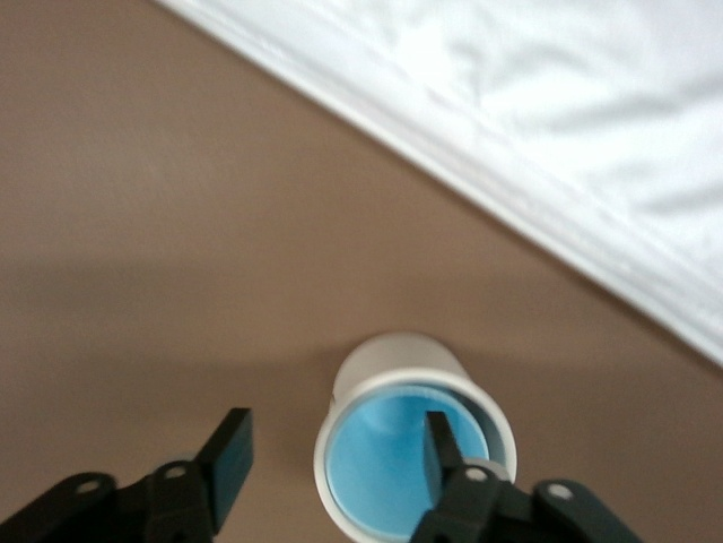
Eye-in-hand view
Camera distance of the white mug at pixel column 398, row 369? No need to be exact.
The white mug at pixel column 398, row 369 appears at a camera distance of 20 centimeters.
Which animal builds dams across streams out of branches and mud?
The beaver
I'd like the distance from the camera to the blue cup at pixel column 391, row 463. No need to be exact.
The distance from the camera to the blue cup at pixel column 391, row 463 is 25 centimeters.
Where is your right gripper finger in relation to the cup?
Over the cup's opening
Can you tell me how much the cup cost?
No, I can't tell its price from what I see.
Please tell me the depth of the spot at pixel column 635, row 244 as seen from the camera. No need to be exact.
Measured from the camera, the spot at pixel column 635, row 244 is 27 centimeters away.
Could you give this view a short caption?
A robot gripper reaches toward a cup on a brown surface, with white material nearby.
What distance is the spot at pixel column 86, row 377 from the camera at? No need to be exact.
The distance from the camera to the spot at pixel column 86, row 377 is 29 centimeters.
